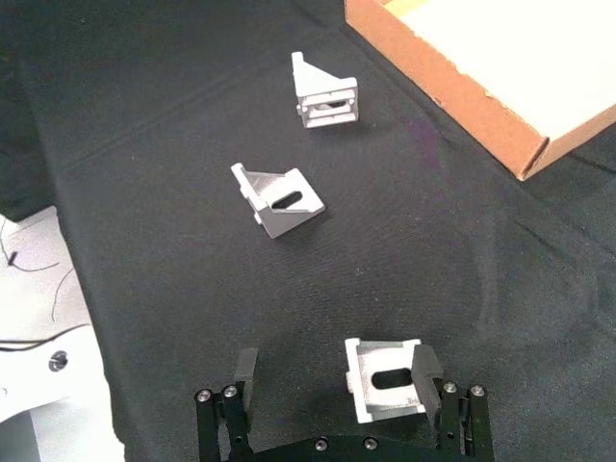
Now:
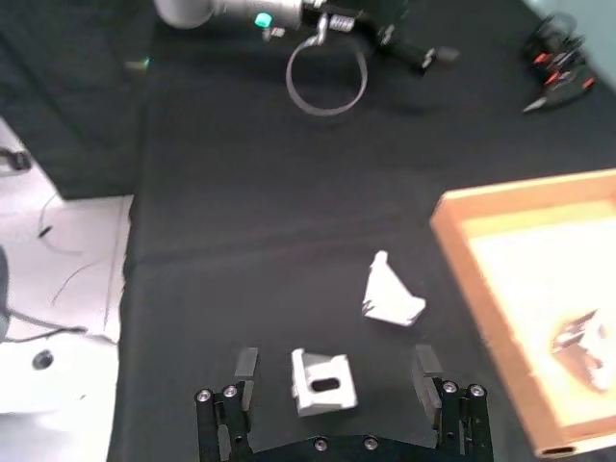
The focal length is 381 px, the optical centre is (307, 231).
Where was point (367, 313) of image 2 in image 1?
[308, 123]
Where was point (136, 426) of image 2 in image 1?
[113, 314]
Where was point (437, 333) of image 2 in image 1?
[387, 115]
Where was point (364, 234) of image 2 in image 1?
[281, 58]
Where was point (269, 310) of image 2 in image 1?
[208, 162]
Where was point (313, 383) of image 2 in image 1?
[275, 203]
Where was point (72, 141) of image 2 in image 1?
out of view
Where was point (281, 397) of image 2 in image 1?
[249, 231]
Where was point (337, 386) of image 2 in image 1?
[300, 196]
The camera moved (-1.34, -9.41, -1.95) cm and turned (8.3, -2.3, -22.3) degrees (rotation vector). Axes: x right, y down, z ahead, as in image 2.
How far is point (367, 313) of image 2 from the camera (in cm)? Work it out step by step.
In image 1: (308, 123)
Lens distortion: small
Without the rotation = (308, 123) rotated by (-8.3, 2.3, 22.3) degrees = (352, 190)
Shift in y = 190 − 313 = -123 px
Pixels from centre = 190 − 231 = -41 px
Depth = (focal length × move down − pixels from centre × move ahead) ÷ shift = (381 × (-9.41) − (-41) × (-1.95)) ÷ (-123) = (-3585.21 − 79.95) ÷ (-123) = -3665.16 ÷ (-123) = 29.8 cm
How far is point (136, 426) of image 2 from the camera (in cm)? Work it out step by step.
In image 1: (113, 314)
Lens distortion: small
Without the rotation = (113, 314) rotated by (-8.3, 2.3, 22.3) degrees = (99, 291)
Shift in y = 291 − 426 = -135 px
Pixels from centre = 291 − 231 = 60 px
Depth = (focal length × move down − pixels from centre × move ahead) ÷ shift = (381 × (-9.41) − 60 × (-1.95)) ÷ (-135) = (-3585.21 − (-117)) ÷ (-135) = -3468.21 ÷ (-135) = 25.7 cm
